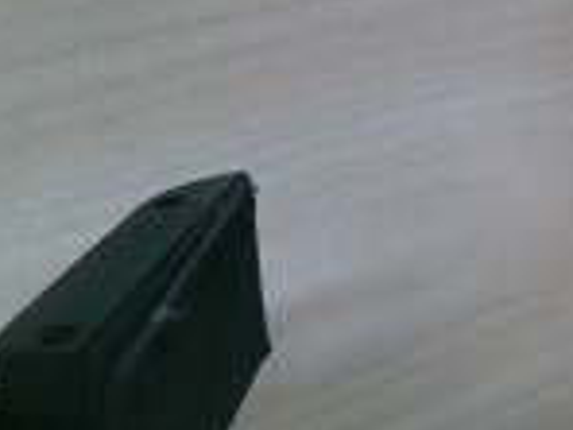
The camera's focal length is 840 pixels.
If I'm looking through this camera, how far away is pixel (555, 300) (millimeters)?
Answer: 150 mm
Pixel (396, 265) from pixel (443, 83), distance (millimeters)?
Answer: 36 mm
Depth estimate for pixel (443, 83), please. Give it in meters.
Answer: 0.158 m
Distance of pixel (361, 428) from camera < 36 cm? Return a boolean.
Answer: true
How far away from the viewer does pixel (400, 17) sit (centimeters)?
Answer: 16.0 cm
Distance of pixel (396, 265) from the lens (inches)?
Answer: 6.0 in
